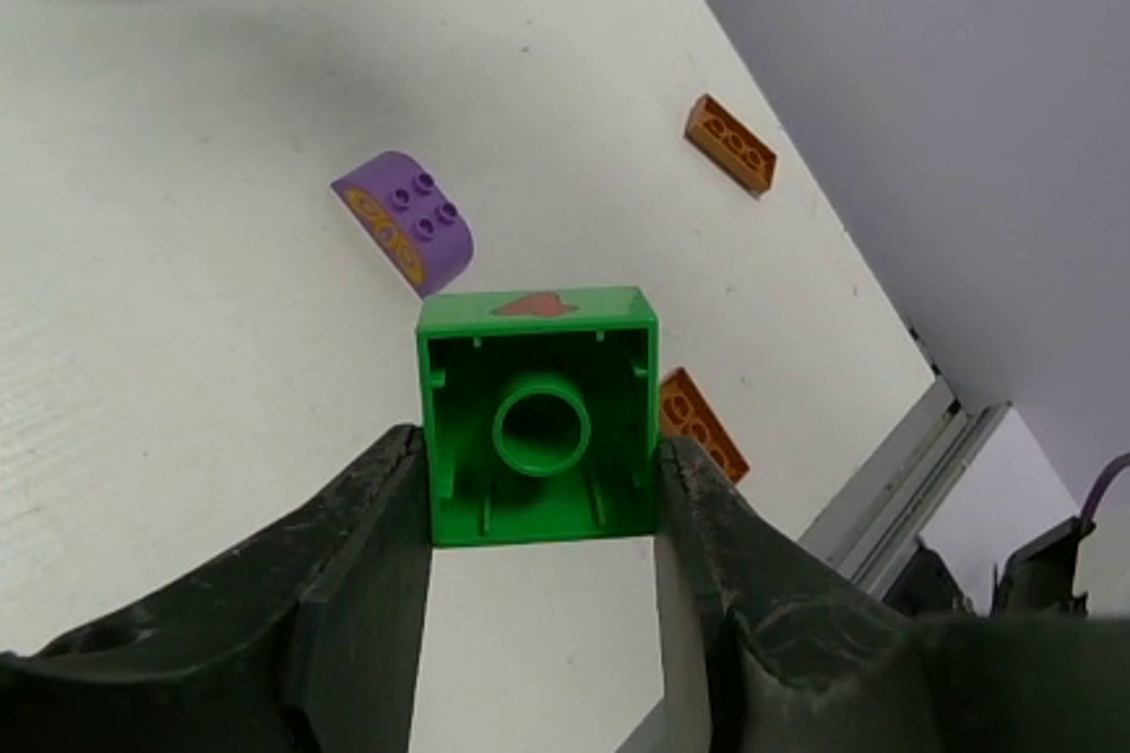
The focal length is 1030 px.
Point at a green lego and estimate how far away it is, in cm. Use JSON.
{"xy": [540, 394], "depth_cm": 15.2}
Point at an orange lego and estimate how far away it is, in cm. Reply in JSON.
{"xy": [714, 134], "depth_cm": 61.6}
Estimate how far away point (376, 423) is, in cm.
40.7
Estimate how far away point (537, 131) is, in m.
0.532
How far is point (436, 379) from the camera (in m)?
0.142
